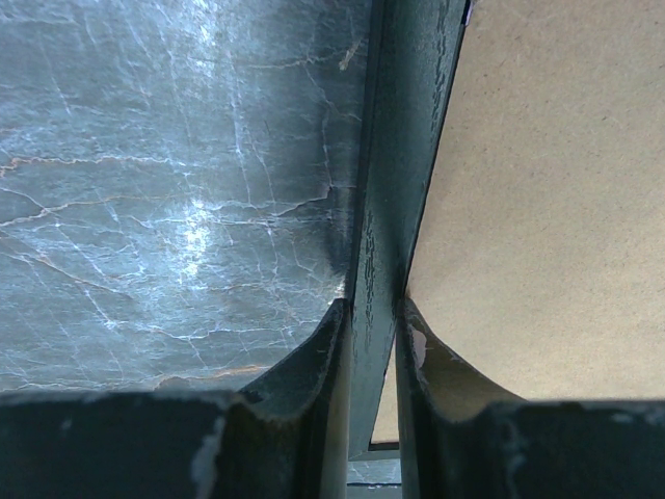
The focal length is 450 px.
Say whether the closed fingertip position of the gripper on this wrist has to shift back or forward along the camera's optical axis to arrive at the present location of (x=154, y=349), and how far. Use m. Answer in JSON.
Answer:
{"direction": "forward", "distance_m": 0.035}

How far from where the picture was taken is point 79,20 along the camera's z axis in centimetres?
9.4

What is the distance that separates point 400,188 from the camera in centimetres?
12.0

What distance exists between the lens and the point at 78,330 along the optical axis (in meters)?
0.173

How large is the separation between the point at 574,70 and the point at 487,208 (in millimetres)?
42

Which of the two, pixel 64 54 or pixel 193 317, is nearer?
pixel 64 54

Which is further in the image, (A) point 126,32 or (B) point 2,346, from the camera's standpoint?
(B) point 2,346

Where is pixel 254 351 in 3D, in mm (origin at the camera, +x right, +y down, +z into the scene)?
(-31, 42, 187)

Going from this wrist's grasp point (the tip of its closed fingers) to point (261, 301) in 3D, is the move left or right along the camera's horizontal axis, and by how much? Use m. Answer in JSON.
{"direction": "left", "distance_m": 0.039}

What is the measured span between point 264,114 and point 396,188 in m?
0.038

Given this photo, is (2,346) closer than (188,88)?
No

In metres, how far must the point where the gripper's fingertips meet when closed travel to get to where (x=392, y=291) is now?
0.008

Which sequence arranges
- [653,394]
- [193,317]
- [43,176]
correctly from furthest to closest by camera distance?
[653,394], [193,317], [43,176]

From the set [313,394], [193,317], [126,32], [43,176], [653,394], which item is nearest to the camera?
[313,394]

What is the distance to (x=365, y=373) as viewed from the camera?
186 millimetres

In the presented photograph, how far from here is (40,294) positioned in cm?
15.7

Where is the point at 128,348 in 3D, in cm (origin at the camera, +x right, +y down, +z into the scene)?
(-7.9, 3.9, 18.3)

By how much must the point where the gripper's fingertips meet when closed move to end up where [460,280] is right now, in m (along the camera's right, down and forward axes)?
(0.029, -0.009, -0.002)

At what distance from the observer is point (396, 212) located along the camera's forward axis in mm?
126

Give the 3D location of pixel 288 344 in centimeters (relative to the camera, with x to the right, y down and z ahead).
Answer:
(-1.7, 3.8, 18.4)

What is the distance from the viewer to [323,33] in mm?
95

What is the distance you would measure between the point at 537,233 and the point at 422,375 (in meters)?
0.072

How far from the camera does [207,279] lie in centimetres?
15.3

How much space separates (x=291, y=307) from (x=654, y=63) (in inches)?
5.08

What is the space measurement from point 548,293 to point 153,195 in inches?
5.08

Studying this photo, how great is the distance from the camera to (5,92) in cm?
10.5

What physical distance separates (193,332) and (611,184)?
0.150m
